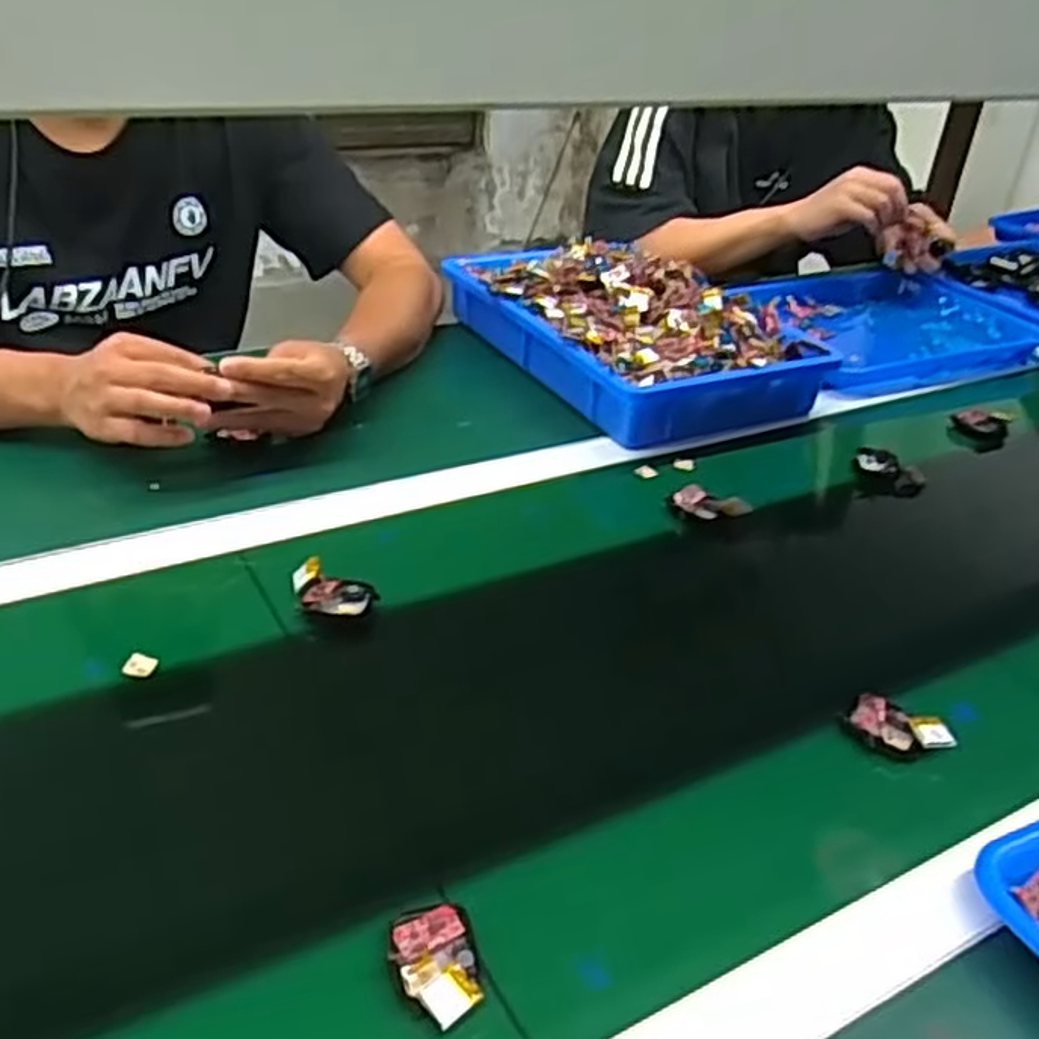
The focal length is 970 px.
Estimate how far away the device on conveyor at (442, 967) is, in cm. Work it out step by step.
Edge pixels: (419, 910), (450, 1029)
Actual span ≈ 5.3 cm
Span in the image = √((450 − 419)² + (1029 − 910)²) = 123 px
Distance = focal length × actual span ÷ span in the image = 970 × 5.3 ÷ 123 = 41.8 cm
